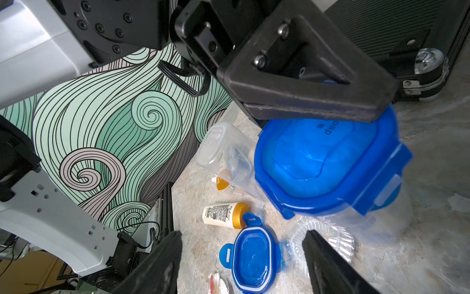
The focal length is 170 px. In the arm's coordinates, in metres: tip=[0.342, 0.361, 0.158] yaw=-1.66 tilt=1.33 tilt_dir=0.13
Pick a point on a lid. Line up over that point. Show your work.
Lid: pixel (328, 163)
Going straight down, the gripper lands at: (336, 278)
Gap right in the image ≈ 0.057 m, after correcting for the viewing angle (in raw pixels, the point is left of the landing spot)
Gap up in the image ≈ 0.027 m
Image right, in the arm's axes = (cos(yaw), sin(yaw)) = (cos(-1.66), sin(-1.66)) = (-0.089, -0.996)
Image up, in the arm's axes = (-sin(yaw), cos(yaw)) = (0.996, -0.089)
Move = gap right × image right + gap up × image up = 0.057 × (-0.089, -0.996) + 0.027 × (0.996, -0.089) = (0.022, -0.059) m
Target = tip + move = (0.342, 0.361) + (0.022, -0.059) = (0.364, 0.302) m
Distance to move = √(0.022² + (-0.059)²) = 0.063 m
Lined up to begin with (within 0.02 m)? 0.063 ≥ 0.02, so no
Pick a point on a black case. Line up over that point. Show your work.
Black case: pixel (381, 22)
Going straight down, the gripper lands at: (336, 278)
Gap right in the image ≈ 0.176 m
Gap up in the image ≈ 0.234 m
Image right, in the arm's axes = (cos(yaw), sin(yaw)) = (cos(-1.66), sin(-1.66)) = (-0.089, -0.996)
Image up, in the arm's axes = (-sin(yaw), cos(yaw)) = (0.996, -0.089)
Move = gap right × image right + gap up × image up = 0.176 × (-0.089, -0.996) + 0.234 × (0.996, -0.089) = (0.217, -0.196) m
Target = tip + move = (0.342, 0.361) + (0.217, -0.196) = (0.559, 0.165) m
Distance to move = √(0.217² + (-0.196)²) = 0.292 m
Lined up to begin with (within 0.02 m)? 0.292 ≥ 0.02, so no
